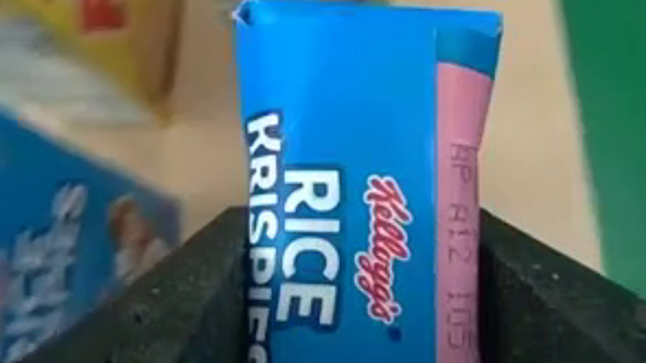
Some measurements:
Q: Tell me the distance between the camera and the glossy blue cardboard cereal box seen at column 355, row 270. No need to be exact. Spell it out.
A: nine centimetres
Q: please estimate depth for pixel column 309, row 42
No need to be exact. Spell it out.
A: nine centimetres
Q: For this image, determine the depth of pixel column 379, row 202. No need to be exact. Spell it out.
A: nine centimetres
Q: More than 10 centimetres between the camera and pixel column 88, row 208?
A: yes
